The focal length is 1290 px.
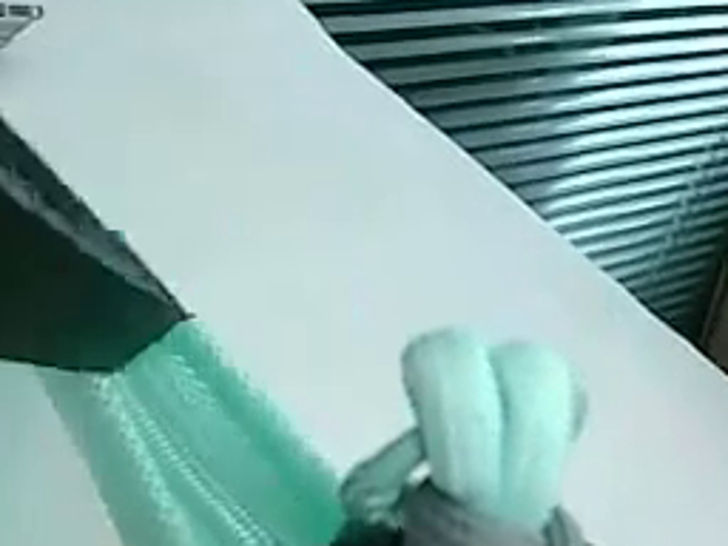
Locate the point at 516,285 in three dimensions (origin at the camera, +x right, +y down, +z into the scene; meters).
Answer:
(0.066, 0.005, 0.555)

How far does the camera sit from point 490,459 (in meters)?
0.11

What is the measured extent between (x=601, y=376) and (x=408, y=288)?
8.9 cm

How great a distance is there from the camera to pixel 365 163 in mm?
605

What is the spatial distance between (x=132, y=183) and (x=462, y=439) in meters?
0.46

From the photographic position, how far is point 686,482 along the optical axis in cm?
47.9

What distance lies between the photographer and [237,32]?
0.68m

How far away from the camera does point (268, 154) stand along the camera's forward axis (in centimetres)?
59.5

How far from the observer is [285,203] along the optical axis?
56.9cm

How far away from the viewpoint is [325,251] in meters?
0.55

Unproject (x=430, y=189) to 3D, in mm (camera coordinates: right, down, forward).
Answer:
(31, -39, 601)

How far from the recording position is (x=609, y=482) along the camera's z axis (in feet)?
1.55

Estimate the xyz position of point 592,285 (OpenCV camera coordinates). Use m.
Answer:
(0.101, 0.005, 0.566)

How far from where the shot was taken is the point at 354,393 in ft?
1.59
